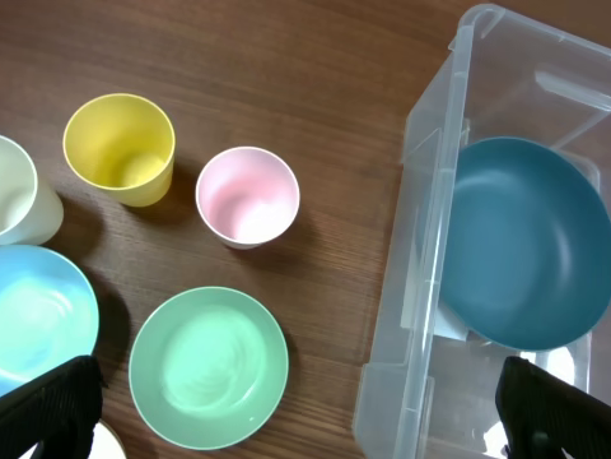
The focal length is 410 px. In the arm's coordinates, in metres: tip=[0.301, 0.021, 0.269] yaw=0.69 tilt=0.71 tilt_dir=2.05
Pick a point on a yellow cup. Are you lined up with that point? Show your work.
Yellow cup: pixel (119, 133)
Going straight down, the gripper lands at: (242, 342)
Offset right in the image ≈ -0.112 m
Offset up in the image ≈ 0.168 m
Image right, in the arm's axes = (cos(yaw), sin(yaw)) = (cos(0.69), sin(0.69)) = (0.771, 0.637)
Image up, in the arm's axes = (-sin(yaw), cos(yaw)) = (-0.637, 0.771)
Move = offset right × image right + offset up × image up = -0.112 × (0.771, 0.637) + 0.168 × (-0.637, 0.771) = (-0.193, 0.058) m
New position = tip + move = (0.301, 0.021) + (-0.193, 0.058) = (0.108, 0.079) m
Length of the move = √((-0.193)² + 0.058²) = 0.202 m
Lined up (within 0.02 m)? 0.202 ≥ 0.02, so no
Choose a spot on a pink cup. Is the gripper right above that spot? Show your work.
Pink cup: pixel (246, 182)
Going straight down, the gripper lands at: (242, 342)
Offset right in the image ≈ -0.005 m
Offset up in the image ≈ 0.137 m
Image right, in the arm's axes = (cos(yaw), sin(yaw)) = (cos(0.69), sin(0.69)) = (0.771, 0.637)
Image up, in the arm's axes = (-sin(yaw), cos(yaw)) = (-0.637, 0.771)
Move = offset right × image right + offset up × image up = -0.005 × (0.771, 0.637) + 0.137 × (-0.637, 0.771) = (-0.091, 0.102) m
New position = tip + move = (0.301, 0.021) + (-0.091, 0.102) = (0.210, 0.123) m
Length of the move = √((-0.091)² + 0.102²) = 0.137 m
Lined up (within 0.02 m)? 0.137 ≥ 0.02, so no
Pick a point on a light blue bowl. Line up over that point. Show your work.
Light blue bowl: pixel (5, 324)
Going straight down, the gripper lands at: (242, 342)
Offset right in the image ≈ -0.191 m
Offset up in the image ≈ 0.012 m
Image right, in the arm's axes = (cos(yaw), sin(yaw)) = (cos(0.69), sin(0.69)) = (0.771, 0.637)
Image up, in the arm's axes = (-sin(yaw), cos(yaw)) = (-0.637, 0.771)
Move = offset right × image right + offset up × image up = -0.191 × (0.771, 0.637) + 0.012 × (-0.637, 0.771) = (-0.155, -0.112) m
New position = tip + move = (0.301, 0.021) + (-0.155, -0.112) = (0.146, -0.091) m
Length of the move = √((-0.155)² + (-0.112)²) = 0.191 m
Lined up before the move (within 0.02 m)? 0.191 ≥ 0.02, so no
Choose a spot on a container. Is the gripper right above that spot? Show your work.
Container: pixel (528, 83)
Going straight down, the gripper lands at: (242, 342)
Offset right in the image ≈ 0.249 m
Offset up in the image ≈ 0.237 m
Image right, in the arm's axes = (cos(yaw), sin(yaw)) = (cos(0.69), sin(0.69)) = (0.771, 0.637)
Image up, in the arm's axes = (-sin(yaw), cos(yaw)) = (-0.637, 0.771)
Move = offset right × image right + offset up × image up = 0.249 × (0.771, 0.637) + 0.237 × (-0.637, 0.771) = (0.041, 0.341) m
New position = tip + move = (0.301, 0.021) + (0.041, 0.341) = (0.342, 0.362) m
Length of the move = √(0.041² + 0.341²) = 0.343 m
Lined up (within 0.02 m)? 0.343 ≥ 0.02, so no
